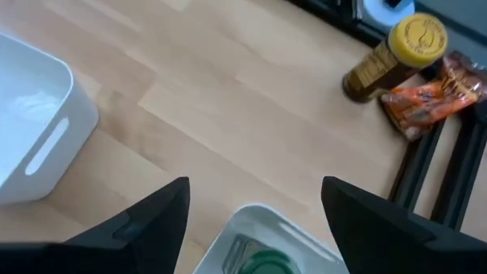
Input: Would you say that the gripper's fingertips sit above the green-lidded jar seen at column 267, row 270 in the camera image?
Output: yes
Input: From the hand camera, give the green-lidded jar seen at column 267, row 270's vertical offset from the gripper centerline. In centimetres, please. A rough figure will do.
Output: 10 down
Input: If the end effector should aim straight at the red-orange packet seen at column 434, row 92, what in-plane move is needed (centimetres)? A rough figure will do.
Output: 24 to the right; 0 up
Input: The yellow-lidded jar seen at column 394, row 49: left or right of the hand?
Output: right
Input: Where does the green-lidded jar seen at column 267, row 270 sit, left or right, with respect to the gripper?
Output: right
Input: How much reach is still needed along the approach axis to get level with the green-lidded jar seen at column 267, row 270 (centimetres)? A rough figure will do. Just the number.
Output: 5
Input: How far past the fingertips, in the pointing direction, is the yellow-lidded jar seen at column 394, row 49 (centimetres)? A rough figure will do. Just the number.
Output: 17
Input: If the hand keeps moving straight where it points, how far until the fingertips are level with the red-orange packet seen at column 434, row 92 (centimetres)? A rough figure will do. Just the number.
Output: 22
